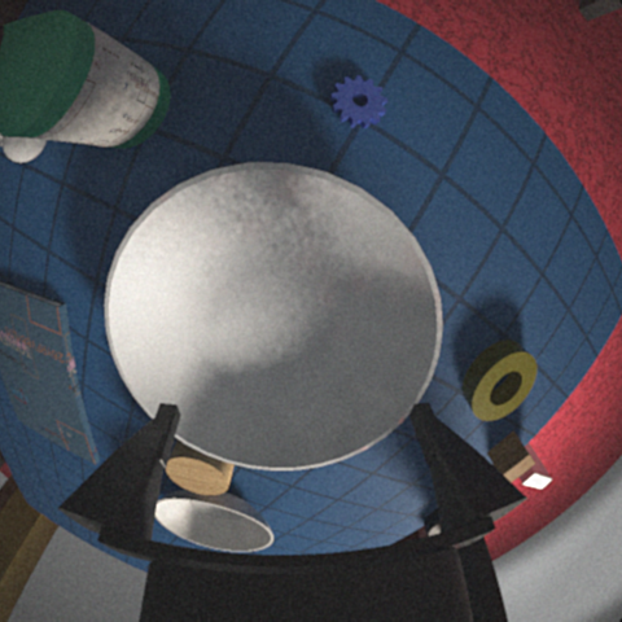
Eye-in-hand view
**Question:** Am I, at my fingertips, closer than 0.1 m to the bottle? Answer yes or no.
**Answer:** no

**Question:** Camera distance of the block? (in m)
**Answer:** 0.185

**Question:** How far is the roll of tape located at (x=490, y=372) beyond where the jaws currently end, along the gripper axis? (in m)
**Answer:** 0.035

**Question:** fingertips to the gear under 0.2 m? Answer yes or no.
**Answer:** yes

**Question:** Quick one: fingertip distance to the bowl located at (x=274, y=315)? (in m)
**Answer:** 0.069

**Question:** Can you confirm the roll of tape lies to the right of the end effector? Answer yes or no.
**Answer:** yes

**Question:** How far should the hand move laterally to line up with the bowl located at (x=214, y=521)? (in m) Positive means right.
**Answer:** -0.085

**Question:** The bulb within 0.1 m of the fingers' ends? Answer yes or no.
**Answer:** no

